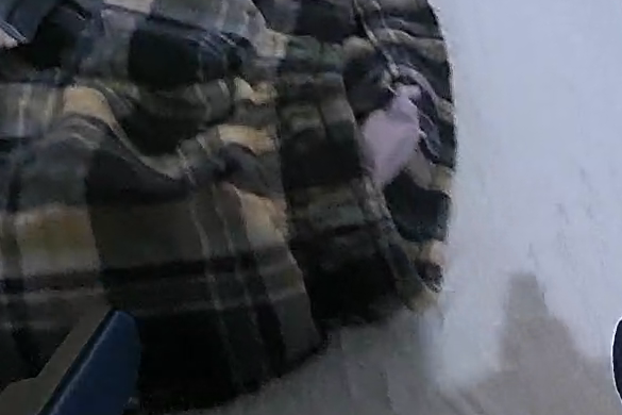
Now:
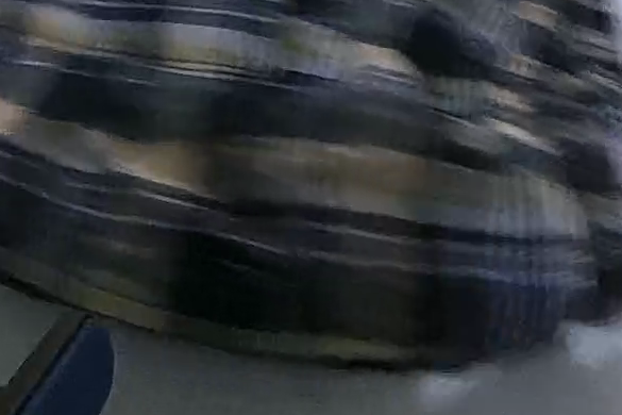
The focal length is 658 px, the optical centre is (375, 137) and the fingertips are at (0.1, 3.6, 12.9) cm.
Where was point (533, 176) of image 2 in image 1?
[235, 190]
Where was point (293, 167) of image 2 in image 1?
out of view
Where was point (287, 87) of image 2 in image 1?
out of view
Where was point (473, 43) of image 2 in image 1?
[206, 44]
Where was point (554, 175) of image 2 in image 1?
[265, 180]
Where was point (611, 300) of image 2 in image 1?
[373, 297]
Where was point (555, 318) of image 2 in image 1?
[313, 330]
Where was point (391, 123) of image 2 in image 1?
[69, 177]
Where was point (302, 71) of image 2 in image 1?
[6, 137]
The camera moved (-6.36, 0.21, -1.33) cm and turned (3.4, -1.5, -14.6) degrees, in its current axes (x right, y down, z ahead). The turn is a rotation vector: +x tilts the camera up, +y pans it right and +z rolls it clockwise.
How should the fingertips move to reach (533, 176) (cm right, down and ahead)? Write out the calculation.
Match in image 1: (235, 190)
Lens distortion: small
Without the rotation = (235, 190) rotated by (-3.4, 1.5, 14.6) degrees = (238, 194)
Disparity in x = 238 − 533 = -295 px
Pixels from centre = 238 − 375 = -137 px
Depth = (focal length × move right − pixels from centre × move ahead) / disparity = (658 × (-6.36) − (-137) × (-1.33)) / (-295) = (-4184.88 − 182.21) / (-295) = -4367.09 / (-295) = 14.8 cm
Right of the camera = (x − centre x) × depth / focal length = (533 − 375) × 14.8 / 658 = 3.6 cm
Down from the camera = (y − centre y) × depth / focal length = (176 − 137) × 14.8 / 658 = 0.9 cm
From the fingertips = (right, down, depth) − fingertips = (3.6, 0.9, 14.8) − (0.1, 3.6, 12.9) = (3.5, -2.7, 1.9) cm
Would the fingertips close on that exact spot? no
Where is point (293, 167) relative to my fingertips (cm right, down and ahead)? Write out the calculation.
Match in image 1: out of view, so can't triangulate
Estimated depth ≈ 13.5 cm
Right of the camera = (x − centre x) × depth / focal length = (293 − 375) × 13.5 / 658 = -1.7 cm
Down from the camera = (y − centre y) × depth / focal length = (167 − 137) × 13.5 / 658 = 0.6 cm
From the fingertips = (right, down, depth) − fingertips = (-1.7, 0.6, 13.5) − (0.1, 3.6, 12.9) = (-1.8, -3.0, 0.6) cm
Would the fingertips close on that exact spot? no
